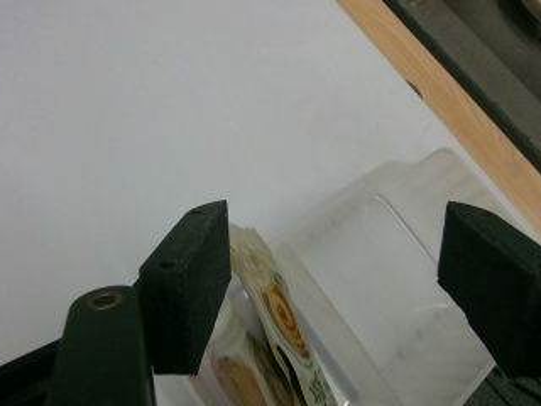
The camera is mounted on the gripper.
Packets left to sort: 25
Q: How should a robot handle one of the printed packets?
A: Grip it gently near its top edge and lift it straight up.
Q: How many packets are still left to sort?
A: 25 packets
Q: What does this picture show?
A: Two dark gripper fingers reach over a white surface towards clear plastic storage and some printed packets, with a wooden edge in the upper right corner.
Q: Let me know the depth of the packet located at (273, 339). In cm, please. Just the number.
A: 12.9
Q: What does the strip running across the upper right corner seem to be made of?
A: It seems to be made of light-coloured wood.
